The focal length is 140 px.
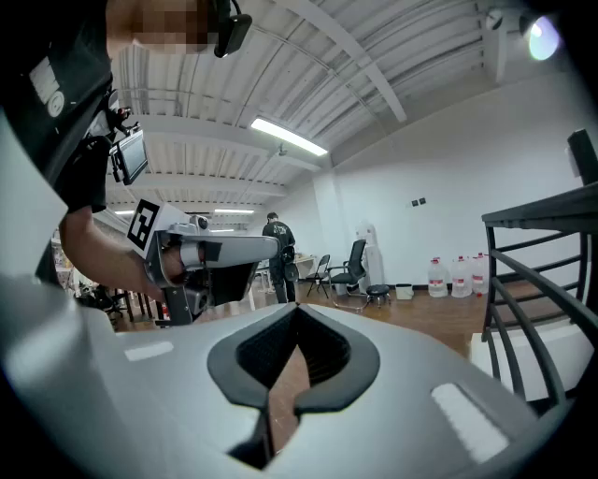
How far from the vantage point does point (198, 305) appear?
0.463 ft

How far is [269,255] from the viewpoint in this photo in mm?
153

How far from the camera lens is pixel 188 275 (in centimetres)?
14.9

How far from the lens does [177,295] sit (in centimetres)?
13.3

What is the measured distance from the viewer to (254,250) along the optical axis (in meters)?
0.147

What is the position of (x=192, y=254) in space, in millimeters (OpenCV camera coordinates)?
(-116, 18, 131)

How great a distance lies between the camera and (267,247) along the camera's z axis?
15.2cm

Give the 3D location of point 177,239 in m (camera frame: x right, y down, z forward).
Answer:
(-0.137, 0.001, 0.129)

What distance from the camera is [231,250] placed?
0.449 ft

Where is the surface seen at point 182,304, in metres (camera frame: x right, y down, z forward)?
(-0.144, 0.082, 0.134)

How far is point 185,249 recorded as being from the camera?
131 mm

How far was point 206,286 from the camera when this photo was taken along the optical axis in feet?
0.540
